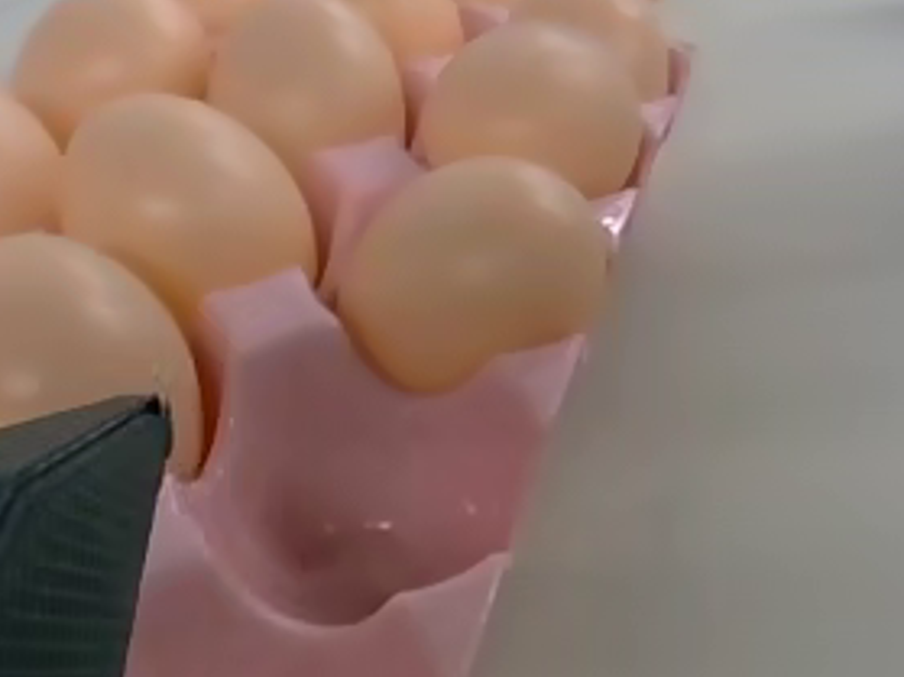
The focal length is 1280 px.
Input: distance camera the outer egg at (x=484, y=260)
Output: 6.9 inches
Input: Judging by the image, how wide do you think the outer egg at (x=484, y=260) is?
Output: 1.5 inches
